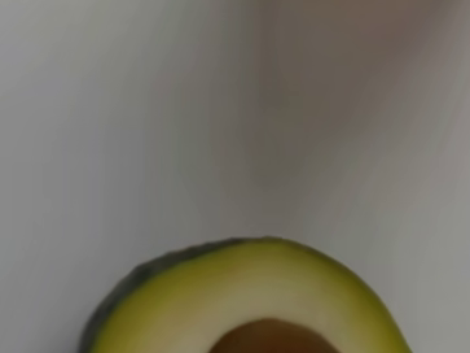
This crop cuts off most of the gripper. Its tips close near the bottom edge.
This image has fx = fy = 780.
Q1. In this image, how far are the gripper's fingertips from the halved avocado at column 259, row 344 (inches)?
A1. Roughly 0.3 in.

